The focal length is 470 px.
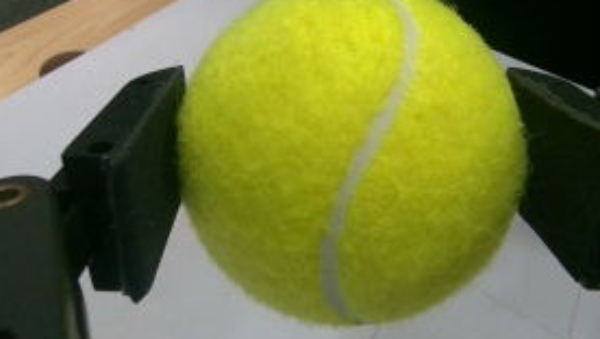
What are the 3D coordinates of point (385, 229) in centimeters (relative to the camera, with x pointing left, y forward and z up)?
(-1.5, 8.1, -1.0)

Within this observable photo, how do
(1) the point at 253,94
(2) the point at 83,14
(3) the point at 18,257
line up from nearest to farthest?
(3) the point at 18,257, (1) the point at 253,94, (2) the point at 83,14

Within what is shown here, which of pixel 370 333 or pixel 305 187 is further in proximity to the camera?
pixel 370 333

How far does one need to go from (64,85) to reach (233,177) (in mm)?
324

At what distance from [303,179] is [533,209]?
53mm

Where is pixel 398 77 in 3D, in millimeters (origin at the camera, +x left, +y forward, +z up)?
(-17, 78, 16)

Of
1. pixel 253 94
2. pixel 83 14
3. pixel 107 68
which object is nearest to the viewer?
pixel 253 94

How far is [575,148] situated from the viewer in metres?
0.084

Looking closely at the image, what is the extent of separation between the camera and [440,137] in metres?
0.079

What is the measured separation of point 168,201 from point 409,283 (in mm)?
51

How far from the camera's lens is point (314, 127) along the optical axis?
0.078m

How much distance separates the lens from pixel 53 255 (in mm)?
63

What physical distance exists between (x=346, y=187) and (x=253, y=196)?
0.056ft

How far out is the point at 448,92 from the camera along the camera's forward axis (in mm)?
80

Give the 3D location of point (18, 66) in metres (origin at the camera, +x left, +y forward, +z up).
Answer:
(0.238, 0.399, 0.088)

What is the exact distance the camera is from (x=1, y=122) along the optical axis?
0.326m

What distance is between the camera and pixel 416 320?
0.873 feet

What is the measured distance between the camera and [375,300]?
0.089 m

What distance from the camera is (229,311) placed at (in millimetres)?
258

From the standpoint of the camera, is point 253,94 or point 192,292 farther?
point 192,292

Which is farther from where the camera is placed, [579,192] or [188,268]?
[188,268]

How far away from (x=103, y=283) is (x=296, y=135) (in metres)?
0.044
